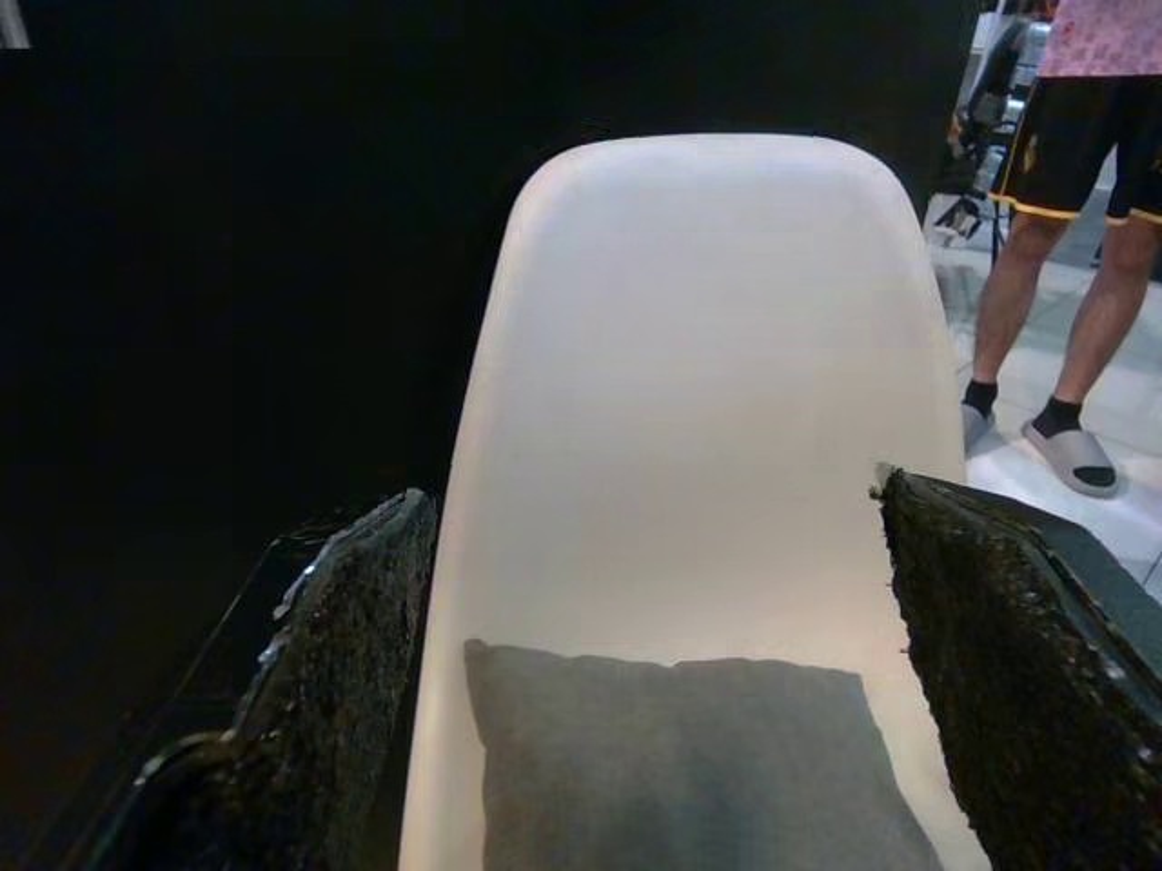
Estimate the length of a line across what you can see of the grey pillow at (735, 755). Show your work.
Physical size ≈ 25.4 cm
Edges: (487, 755), (886, 755)
Size in pixels = 886 − 487 = 399 px
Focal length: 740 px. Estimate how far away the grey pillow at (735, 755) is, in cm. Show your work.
Distance from the camera = focal length × physical size / size in pixels = 740 × 25.4 / 399 = 47.1 cm
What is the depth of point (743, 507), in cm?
51.6
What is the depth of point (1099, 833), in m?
0.063
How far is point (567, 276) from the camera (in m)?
0.437
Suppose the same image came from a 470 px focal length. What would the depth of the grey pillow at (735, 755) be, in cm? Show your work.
Distance from the camera = focal length × physical size / size in pixels = 470 × 25.4 / 399 = 29.9 cm
